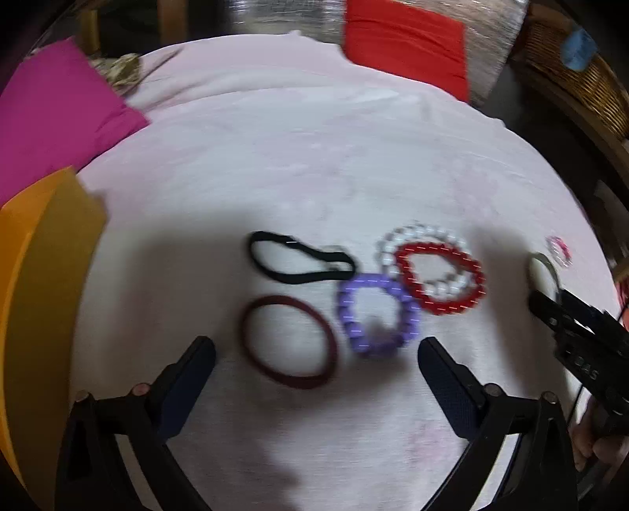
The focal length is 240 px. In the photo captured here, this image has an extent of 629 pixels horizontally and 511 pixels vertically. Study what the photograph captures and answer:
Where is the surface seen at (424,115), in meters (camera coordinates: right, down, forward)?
(0.166, -0.232, 0.280)

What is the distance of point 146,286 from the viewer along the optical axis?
0.397ft

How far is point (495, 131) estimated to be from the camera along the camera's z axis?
33.8cm

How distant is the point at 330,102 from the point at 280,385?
32.9 cm

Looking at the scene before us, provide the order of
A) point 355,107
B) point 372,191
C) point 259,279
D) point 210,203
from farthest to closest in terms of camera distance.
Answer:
point 355,107 → point 372,191 → point 210,203 → point 259,279

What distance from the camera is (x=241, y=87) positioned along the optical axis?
11.24 inches

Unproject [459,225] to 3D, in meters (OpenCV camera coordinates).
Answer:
(0.120, -0.036, 0.170)

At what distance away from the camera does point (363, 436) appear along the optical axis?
98mm

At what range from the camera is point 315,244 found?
0.149 m

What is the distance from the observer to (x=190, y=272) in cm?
12.9

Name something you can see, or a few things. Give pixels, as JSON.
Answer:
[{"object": "orange box", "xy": [47, 256]}, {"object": "magenta cushion", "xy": [51, 117]}]

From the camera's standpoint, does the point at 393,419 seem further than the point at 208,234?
No

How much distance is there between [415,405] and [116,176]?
12.25 inches

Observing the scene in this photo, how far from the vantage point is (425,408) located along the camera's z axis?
0.348 ft

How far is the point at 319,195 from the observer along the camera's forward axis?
0.169 metres

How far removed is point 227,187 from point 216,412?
14.8cm

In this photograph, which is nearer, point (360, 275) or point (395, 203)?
point (360, 275)

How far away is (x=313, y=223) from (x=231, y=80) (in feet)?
1.074
